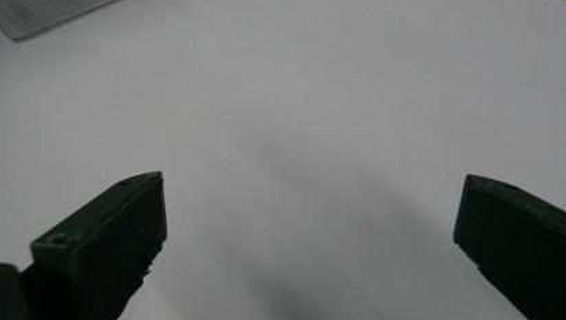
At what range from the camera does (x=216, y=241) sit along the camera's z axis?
14.8 cm

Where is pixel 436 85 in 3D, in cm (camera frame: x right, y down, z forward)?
(10.8, -5.3, 20.9)

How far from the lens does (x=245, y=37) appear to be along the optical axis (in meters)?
0.253

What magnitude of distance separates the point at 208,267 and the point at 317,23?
0.220 metres

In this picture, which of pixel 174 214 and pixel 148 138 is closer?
pixel 174 214

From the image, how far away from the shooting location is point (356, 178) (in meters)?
0.167

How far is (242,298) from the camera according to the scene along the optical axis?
0.434 feet

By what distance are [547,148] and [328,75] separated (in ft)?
0.460

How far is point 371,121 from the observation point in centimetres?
19.2

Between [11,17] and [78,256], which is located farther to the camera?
[11,17]

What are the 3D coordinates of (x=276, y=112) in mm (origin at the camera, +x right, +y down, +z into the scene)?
(-4, -32, 198)

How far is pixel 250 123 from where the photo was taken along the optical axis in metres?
0.194

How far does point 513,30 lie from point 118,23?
345mm

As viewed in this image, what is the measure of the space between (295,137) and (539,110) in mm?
158

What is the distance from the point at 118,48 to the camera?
0.819ft

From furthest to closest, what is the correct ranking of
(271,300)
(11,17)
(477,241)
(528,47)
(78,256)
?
(11,17), (528,47), (271,300), (477,241), (78,256)

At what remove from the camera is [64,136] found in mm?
193
